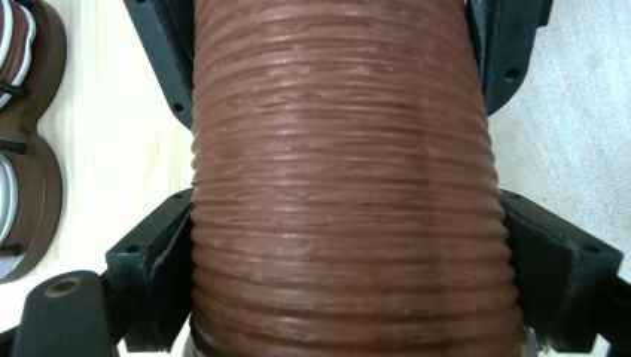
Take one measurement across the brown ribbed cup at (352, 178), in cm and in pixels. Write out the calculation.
Actual size ≈ 6.4 cm
Endpoints: (194, 178), (496, 178)
Size in pixels = 496 − 194 = 302 px
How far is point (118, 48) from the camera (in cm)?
21.1
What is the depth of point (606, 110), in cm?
13.0
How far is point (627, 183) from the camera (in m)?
0.12
